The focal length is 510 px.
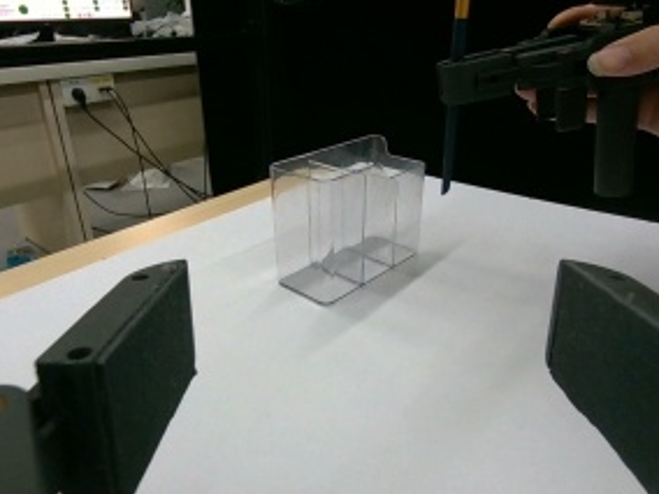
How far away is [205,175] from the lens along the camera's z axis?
1800 mm

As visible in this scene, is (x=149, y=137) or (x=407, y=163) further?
(x=149, y=137)

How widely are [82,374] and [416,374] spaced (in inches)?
10.82

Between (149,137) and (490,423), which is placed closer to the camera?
(490,423)

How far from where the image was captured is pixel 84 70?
1508 millimetres

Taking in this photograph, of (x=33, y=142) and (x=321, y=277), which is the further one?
(x=33, y=142)

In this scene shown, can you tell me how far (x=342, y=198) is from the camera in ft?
1.174

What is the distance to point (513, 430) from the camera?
27.4 centimetres

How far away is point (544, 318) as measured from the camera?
1.223 ft

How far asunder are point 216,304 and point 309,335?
0.084 m

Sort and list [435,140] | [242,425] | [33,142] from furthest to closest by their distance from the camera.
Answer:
[33,142]
[435,140]
[242,425]

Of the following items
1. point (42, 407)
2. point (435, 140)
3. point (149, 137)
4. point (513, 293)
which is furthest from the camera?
point (149, 137)

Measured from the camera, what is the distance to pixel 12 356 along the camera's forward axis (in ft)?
1.094

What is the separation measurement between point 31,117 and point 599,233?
1.518 meters

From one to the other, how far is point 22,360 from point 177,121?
1622 millimetres

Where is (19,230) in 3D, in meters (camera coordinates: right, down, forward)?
(-1.258, -0.066, 2.044)

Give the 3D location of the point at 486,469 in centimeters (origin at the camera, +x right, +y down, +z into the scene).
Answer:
(7.9, 11.2, 25.1)

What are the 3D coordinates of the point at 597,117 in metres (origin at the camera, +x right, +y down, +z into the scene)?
(0.175, -0.085, 0.327)

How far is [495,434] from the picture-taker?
0.892ft

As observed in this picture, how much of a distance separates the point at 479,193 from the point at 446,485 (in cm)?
43.2

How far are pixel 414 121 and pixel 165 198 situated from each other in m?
1.293

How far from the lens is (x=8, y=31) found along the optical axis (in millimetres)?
1673

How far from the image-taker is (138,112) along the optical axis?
1.702 meters
